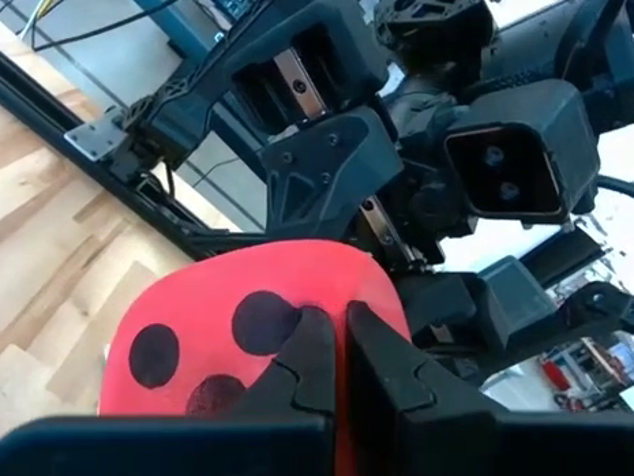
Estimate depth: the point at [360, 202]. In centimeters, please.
16.5 cm.
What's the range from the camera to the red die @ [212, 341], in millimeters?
111 mm.
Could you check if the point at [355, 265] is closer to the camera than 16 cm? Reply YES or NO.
YES.
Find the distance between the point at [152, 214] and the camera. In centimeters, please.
61.3 cm.
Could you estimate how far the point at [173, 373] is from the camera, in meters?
0.112 m.
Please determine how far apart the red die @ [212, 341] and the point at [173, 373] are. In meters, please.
0.013 m.
